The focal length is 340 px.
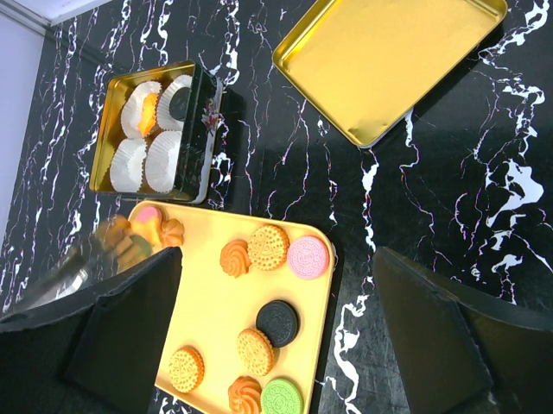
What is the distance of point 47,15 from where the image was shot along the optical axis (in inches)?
28.47

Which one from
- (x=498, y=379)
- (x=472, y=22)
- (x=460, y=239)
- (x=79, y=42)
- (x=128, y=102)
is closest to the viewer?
(x=498, y=379)

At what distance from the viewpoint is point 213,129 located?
43.2 cm

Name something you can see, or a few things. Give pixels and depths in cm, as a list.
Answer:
- tin (204, 129): 41.7 cm
- gold lid (389, 60): 34.2 cm

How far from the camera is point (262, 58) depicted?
1.386 ft

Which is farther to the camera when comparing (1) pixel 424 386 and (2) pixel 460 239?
(2) pixel 460 239

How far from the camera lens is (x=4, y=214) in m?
0.673

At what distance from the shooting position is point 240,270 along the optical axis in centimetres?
37.3

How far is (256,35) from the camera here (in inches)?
17.06

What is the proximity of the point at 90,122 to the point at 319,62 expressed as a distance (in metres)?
0.426

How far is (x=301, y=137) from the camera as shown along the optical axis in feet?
1.239

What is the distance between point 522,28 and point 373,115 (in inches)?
5.53

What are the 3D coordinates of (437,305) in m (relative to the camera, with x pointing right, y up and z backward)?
(0.042, -0.025, -0.089)

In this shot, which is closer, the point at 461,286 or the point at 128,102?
the point at 461,286

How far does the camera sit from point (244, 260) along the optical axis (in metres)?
0.372

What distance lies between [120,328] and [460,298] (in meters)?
0.091

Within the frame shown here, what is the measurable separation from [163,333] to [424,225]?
0.250m

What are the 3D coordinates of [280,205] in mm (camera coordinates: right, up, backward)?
(0, 6, -377)
